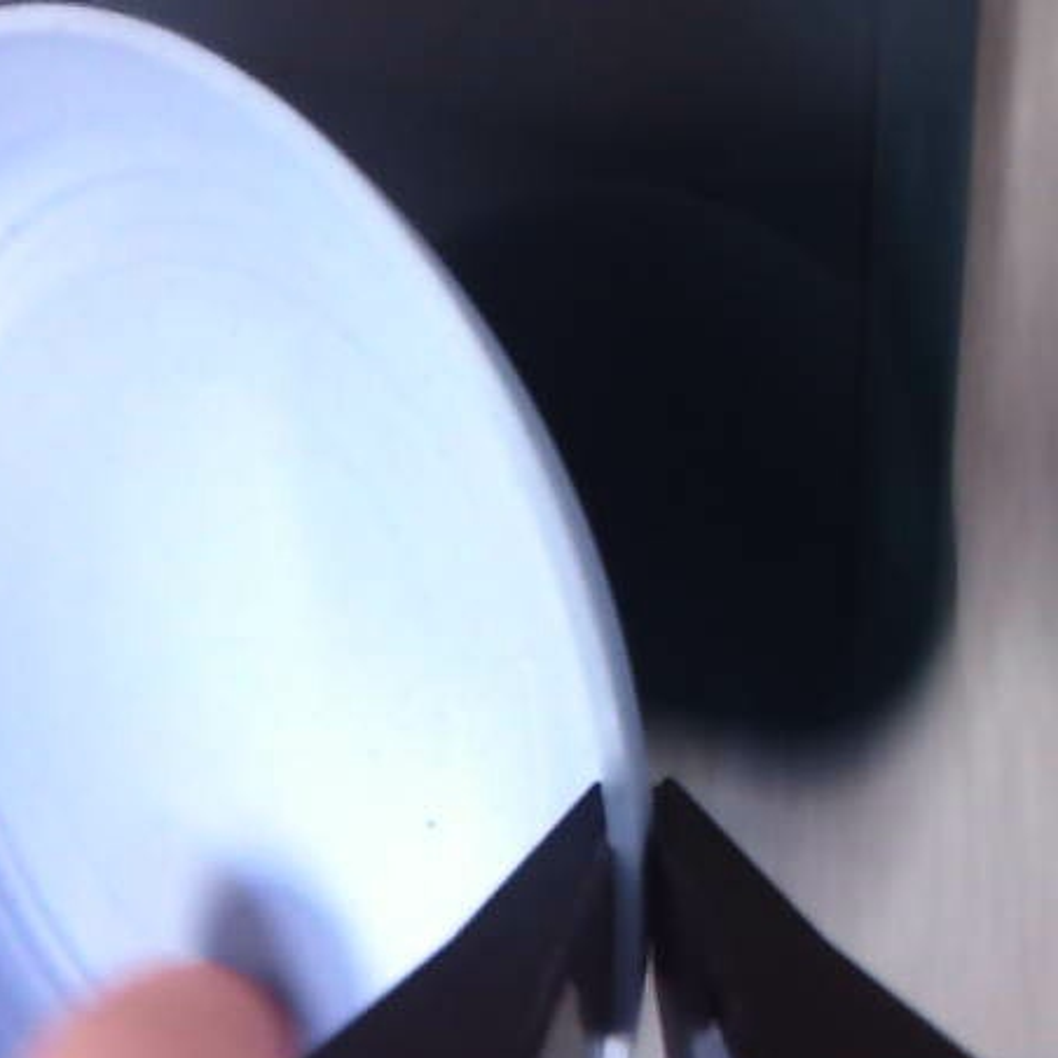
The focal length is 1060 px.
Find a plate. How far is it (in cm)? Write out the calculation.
Pixel: (249, 668)
Endpoints: (253, 83), (253, 970)
Size in the image = 970 - 83 = 887 px
Actual size ≈ 12.8 cm
Depth = focal length × actual size / size in the image = 1060 × 12.8 / 887 = 15.3 cm
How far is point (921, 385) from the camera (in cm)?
14.7
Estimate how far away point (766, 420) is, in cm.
16.0
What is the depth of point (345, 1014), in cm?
15.6
